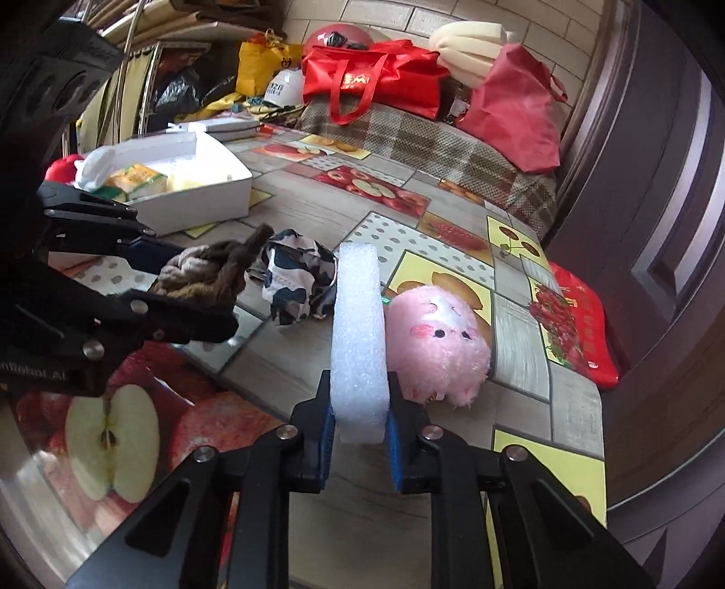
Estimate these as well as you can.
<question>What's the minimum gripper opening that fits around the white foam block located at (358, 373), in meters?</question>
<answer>0.019</answer>
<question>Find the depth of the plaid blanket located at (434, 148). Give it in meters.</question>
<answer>0.594</answer>
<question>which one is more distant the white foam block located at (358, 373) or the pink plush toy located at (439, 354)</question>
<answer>pink plush toy</answer>
